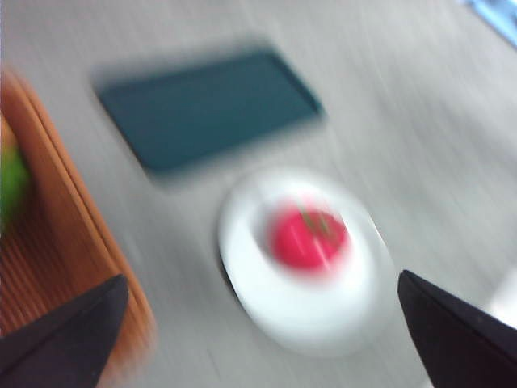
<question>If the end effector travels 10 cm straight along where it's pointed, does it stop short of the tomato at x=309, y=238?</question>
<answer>yes</answer>
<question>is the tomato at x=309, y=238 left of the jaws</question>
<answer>no</answer>
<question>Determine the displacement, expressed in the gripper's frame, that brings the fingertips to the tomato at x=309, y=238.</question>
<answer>4.3 cm right / 9.3 cm down / 21.4 cm forward</answer>
